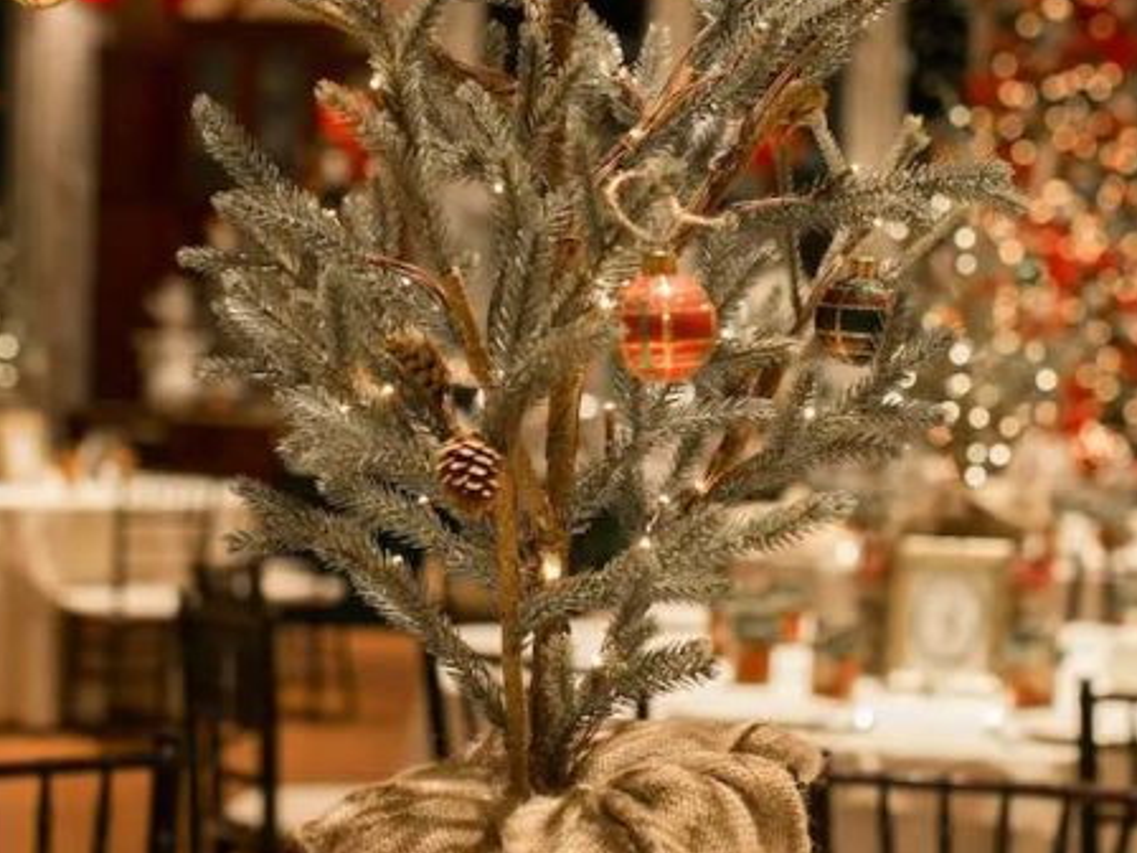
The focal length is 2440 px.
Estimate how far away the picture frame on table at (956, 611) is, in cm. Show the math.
Edges: (948, 536), (949, 688)
Actual size: about 25.2 cm
Size in pixels = sqrt((949 - 948)^2 + (688 - 536)^2) = 152 px
Depth = focal length * actual size / size in pixels = 2440 * 25.2 / 152 = 404.5 cm
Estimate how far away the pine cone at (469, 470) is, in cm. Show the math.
Edges: (469, 434), (469, 516)
Actual size: about 3.8 cm
Size in pixels = 516 - 434 = 82 px
Depth = focal length * actual size / size in pixels = 2440 * 3.8 / 82 = 113.1 cm
